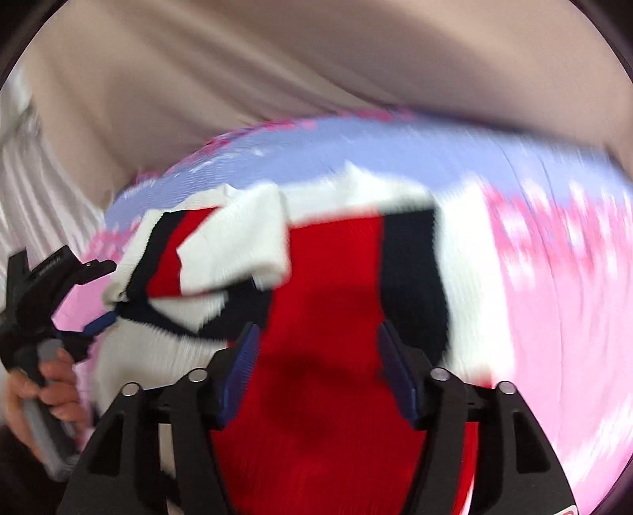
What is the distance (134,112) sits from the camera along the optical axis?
391 millimetres

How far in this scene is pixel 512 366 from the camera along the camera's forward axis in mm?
137

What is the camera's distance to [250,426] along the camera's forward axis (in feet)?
0.51

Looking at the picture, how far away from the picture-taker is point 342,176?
298 millimetres

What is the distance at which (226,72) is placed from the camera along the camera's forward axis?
14.45 inches

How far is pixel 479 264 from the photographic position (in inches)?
6.73

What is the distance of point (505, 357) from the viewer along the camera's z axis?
0.468 feet

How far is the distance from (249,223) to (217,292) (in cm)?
7.5

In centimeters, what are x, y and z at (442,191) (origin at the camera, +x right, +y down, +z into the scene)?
(14.9, -9.1, 25.2)

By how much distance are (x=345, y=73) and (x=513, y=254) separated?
412 mm

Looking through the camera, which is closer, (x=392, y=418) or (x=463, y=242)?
(x=392, y=418)

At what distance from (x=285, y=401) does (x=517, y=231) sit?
11.12 inches

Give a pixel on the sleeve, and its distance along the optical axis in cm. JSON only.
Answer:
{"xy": [234, 246], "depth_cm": 22.0}

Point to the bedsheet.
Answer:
(554, 297)

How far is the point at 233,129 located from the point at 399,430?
64.2cm

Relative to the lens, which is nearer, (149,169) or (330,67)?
(330,67)

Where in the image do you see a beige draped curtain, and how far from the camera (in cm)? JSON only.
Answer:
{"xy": [276, 71], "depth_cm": 36.4}

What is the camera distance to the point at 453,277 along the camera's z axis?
0.571 feet

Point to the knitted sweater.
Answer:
[328,309]

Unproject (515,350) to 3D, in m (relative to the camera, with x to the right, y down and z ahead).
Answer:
(0.164, 0.067, 0.143)

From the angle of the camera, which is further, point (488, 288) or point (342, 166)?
point (342, 166)
